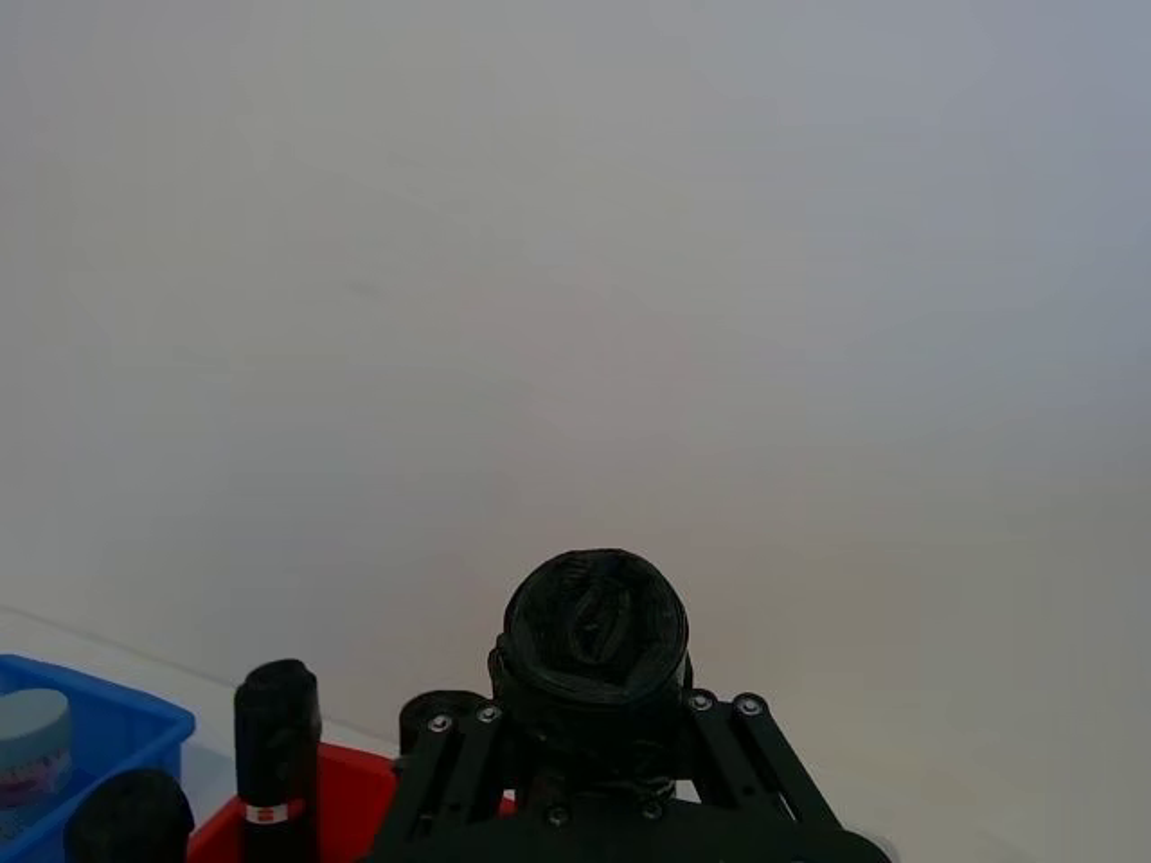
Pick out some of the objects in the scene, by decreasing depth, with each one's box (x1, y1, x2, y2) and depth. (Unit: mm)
1. blue plastic bin: [0, 654, 194, 863], 464 mm
2. red plastic bin: [187, 744, 396, 863], 433 mm

